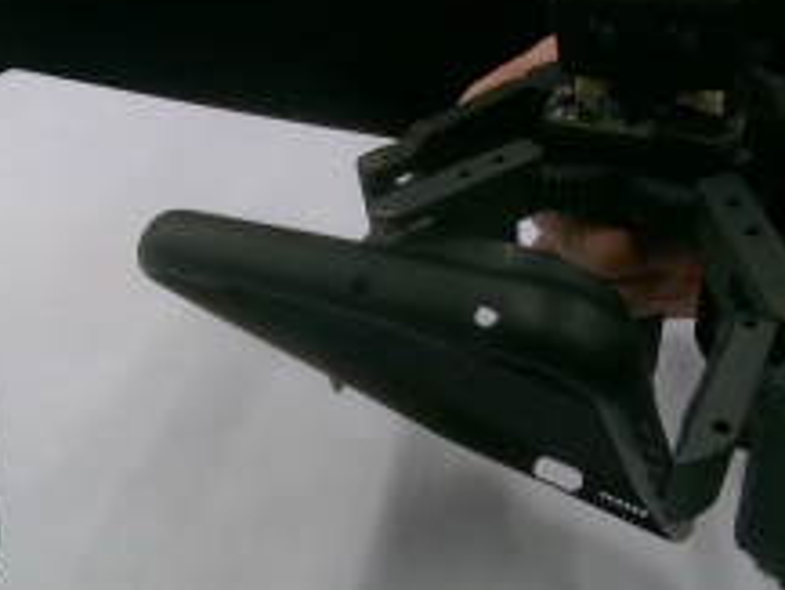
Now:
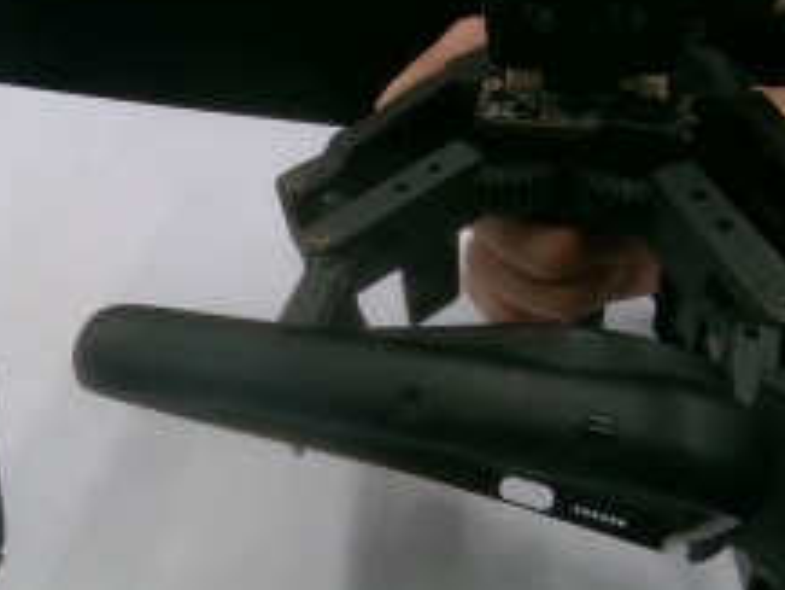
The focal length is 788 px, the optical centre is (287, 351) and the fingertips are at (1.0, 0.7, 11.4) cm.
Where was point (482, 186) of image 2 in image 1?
[540, 181]
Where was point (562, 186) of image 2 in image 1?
[616, 188]
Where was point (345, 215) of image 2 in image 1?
[411, 192]
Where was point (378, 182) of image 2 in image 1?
[444, 168]
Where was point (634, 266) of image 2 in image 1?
[689, 277]
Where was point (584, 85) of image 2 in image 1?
[644, 95]
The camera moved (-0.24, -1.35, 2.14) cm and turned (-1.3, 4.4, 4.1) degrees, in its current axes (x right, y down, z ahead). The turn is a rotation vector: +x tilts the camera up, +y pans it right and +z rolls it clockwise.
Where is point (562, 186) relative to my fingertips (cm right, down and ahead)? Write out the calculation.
Same point in image 1: (616, 188)
Lens distortion: small
With the camera's turn undone = (616, 188) rotated by (1.3, -4.4, -4.1) degrees = (536, 154)
Shift in y = 154 - 186 = -32 px
Pixels from centre = 154 - 351 = -197 px
Depth = (focal length * move down - pixels from centre * move ahead) / shift = (788 * (-1.35) - (-197) * 2.14) / (-32) = (-1063.8 - (-421.58)) / (-32) = -642.22 / (-32) = 20.1 cm
Right of the camera = (x - centre x) * depth / focal length = (562 - 287) * 20.1 / 788 = 7.0 cm
Down from the camera = (y - centre y) * depth / focal length = (186 - 351) * 20.1 / 788 = -4.2 cm
From the fingertips = (right, down, depth) - fingertips = (7.0, -4.2, 20.1) - (1.0, 0.7, 11.4) = (6.0, -4.9, 8.7) cm
Between the fingers? no
